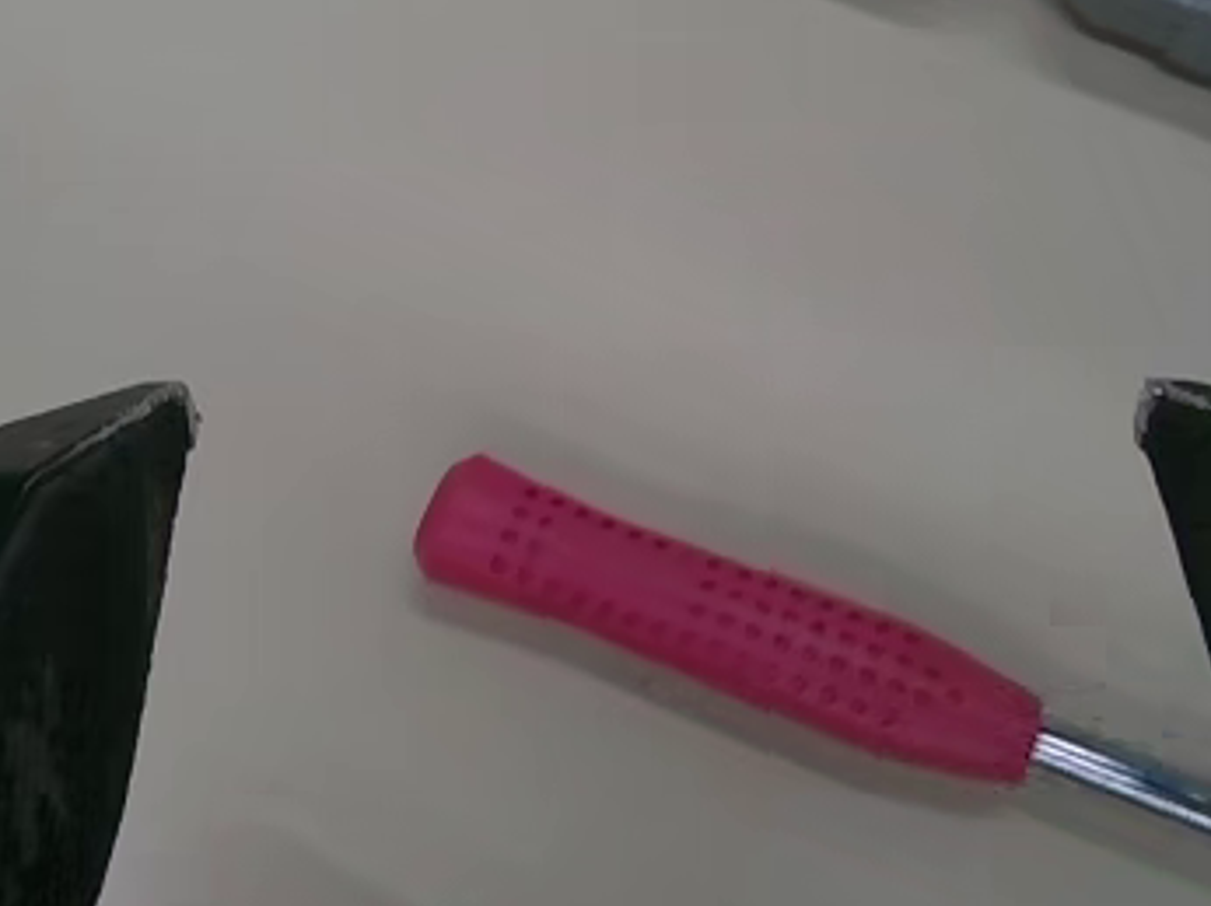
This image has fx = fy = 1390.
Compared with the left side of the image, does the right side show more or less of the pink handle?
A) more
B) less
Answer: A
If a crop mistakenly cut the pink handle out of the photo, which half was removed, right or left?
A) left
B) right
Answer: B
